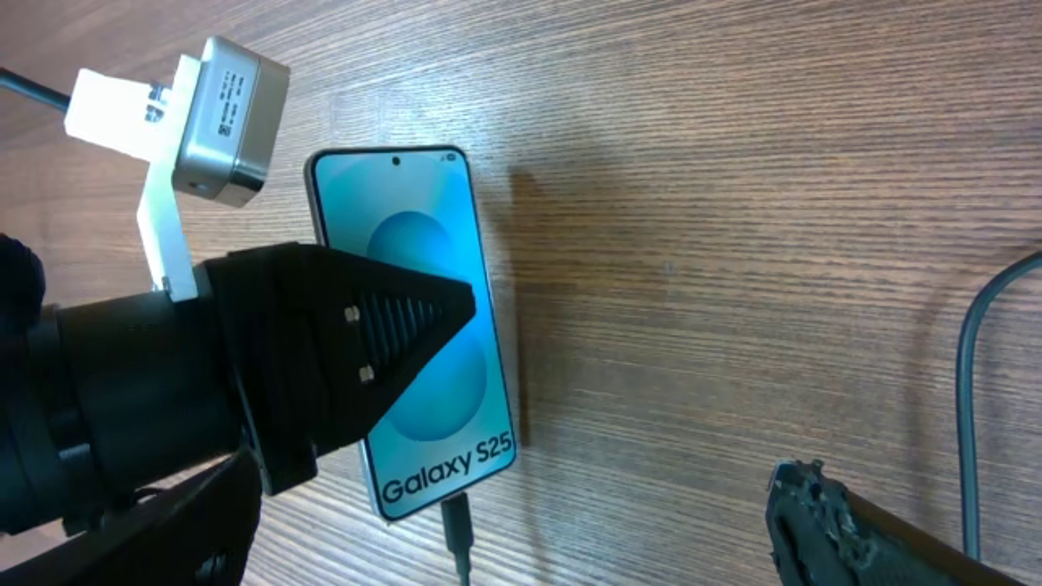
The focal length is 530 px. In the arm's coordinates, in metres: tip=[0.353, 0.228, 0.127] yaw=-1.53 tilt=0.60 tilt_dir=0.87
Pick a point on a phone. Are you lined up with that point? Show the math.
Phone: at (456, 406)
Spot straight below the gripper: (666, 366)
Error right in the picture ≈ -0.081 m
Error up in the picture ≈ -0.019 m
Picture right, in the arm's axes = (cos(yaw), sin(yaw)) = (cos(-1.53), sin(-1.53)) = (0.041, -0.999)
Picture up, in the arm's axes = (-sin(yaw), cos(yaw)) = (0.999, 0.041)
Move = error right × picture right + error up × picture up = -0.081 × (0.041, -0.999) + (-0.019) × (0.999, 0.041) = (-0.022, 0.080) m
Goal = tip + move = (0.353, 0.228) + (-0.022, 0.080) = (0.331, 0.308) m
Length of the move = √((-0.022)² + 0.080²) = 0.083 m
Lined up (within 0.02 m)? 0.083 ≥ 0.02, so no
